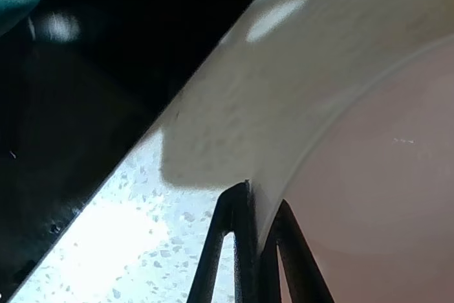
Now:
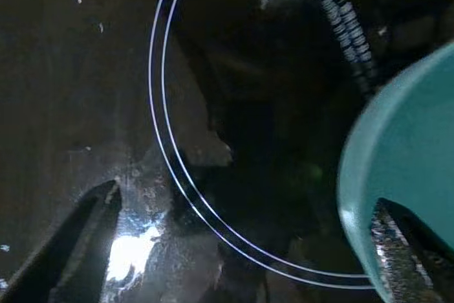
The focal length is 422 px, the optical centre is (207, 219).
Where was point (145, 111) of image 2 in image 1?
out of view
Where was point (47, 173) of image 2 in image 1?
out of view
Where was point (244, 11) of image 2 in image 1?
out of view
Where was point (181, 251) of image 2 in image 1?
out of view
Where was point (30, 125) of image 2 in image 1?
out of view
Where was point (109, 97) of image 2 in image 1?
out of view
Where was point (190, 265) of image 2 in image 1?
out of view
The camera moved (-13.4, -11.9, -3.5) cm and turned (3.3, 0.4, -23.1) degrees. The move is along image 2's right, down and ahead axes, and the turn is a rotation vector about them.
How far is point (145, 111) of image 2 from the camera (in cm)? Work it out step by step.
Match in image 1: out of view, so can't triangulate
Estimated depth ≈ 18.3 cm
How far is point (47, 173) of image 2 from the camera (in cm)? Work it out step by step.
Match in image 1: out of view, so can't triangulate
Estimated depth ≈ 19.2 cm
